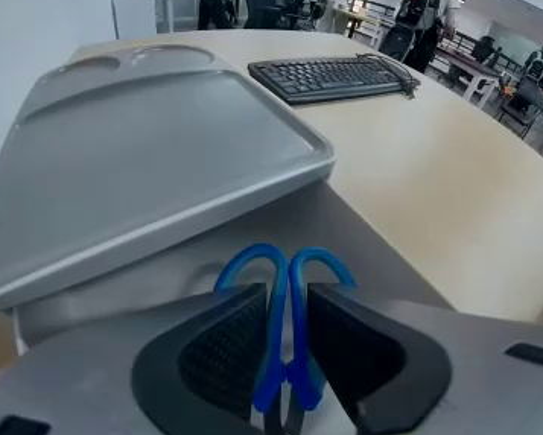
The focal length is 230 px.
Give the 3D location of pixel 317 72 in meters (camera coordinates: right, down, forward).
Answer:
(0.083, -0.263, 0.358)

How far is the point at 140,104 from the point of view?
134mm

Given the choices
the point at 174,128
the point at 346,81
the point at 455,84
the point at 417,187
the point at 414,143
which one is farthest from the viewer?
the point at 455,84

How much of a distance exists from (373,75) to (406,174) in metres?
0.297

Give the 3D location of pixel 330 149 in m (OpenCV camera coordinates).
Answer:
(0.034, -0.038, 0.123)

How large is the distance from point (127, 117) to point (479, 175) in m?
0.442

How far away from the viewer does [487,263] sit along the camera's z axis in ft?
0.616

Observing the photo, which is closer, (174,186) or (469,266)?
(174,186)

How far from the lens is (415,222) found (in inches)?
8.29

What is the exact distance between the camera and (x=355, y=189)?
0.744ft

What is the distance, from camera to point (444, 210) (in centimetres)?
22.4

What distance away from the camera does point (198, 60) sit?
7.38 inches

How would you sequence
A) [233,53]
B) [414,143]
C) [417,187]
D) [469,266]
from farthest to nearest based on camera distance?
[233,53]
[414,143]
[417,187]
[469,266]

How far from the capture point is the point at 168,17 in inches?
74.54

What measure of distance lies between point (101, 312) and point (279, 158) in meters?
0.145

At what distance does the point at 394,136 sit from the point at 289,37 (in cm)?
56.5

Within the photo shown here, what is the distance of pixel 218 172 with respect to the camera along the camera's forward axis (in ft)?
0.353

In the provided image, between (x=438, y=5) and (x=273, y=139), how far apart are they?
6.944 feet

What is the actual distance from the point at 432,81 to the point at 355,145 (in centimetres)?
59.1

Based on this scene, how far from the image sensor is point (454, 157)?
0.959 ft

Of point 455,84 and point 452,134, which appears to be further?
point 455,84

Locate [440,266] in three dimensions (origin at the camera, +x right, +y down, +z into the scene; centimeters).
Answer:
(15.3, 5.1, 18.4)

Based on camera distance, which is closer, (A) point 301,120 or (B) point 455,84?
(A) point 301,120
